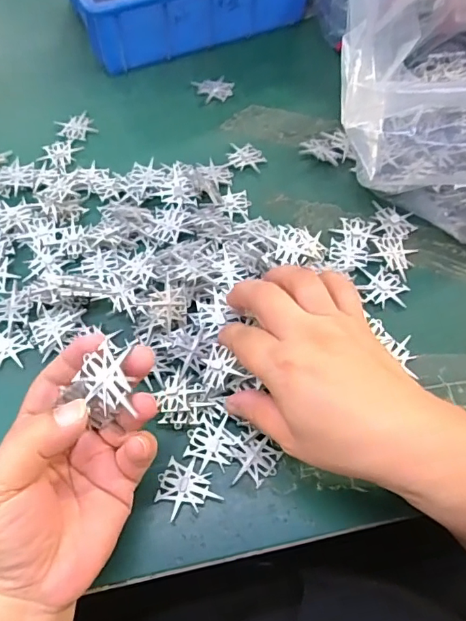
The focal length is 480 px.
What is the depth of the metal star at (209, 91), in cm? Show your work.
Edge pixels: (196, 92), (234, 86)
Real size ~ 3.8 cm
Size in the image = sqrt((234 - 196)**2 + (92 - 86)**2) = 38 px
Distance from the camera = focal length * real size / size in the image = 480 * 3.8 / 38 = 48.0 cm
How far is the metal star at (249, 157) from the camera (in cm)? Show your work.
Edge pixels: (227, 158), (266, 158)
Real size ~ 3.5 cm
Size in the image = 266 - 227 = 39 px
Distance from the camera = focal length * real size / size in the image = 480 * 3.5 / 39 = 43.1 cm
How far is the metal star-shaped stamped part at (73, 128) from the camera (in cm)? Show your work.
Edge pixels: (56, 135), (92, 121)
Real size ~ 3.6 cm
Size in the image = sqrt((92 - 56)**2 + (135 - 121)**2) = 39 px
Distance from the camera = focal length * real size / size in the image = 480 * 3.6 / 39 = 44.3 cm
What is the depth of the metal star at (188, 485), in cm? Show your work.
Edge pixels: (154, 498), (212, 474)
Real size ~ 3.8 cm
Size in the image = sqrt((212 - 154)**2 + (498 - 474)**2) = 63 px
Distance from the camera = focal length * real size / size in the image = 480 * 3.8 / 63 = 29.0 cm
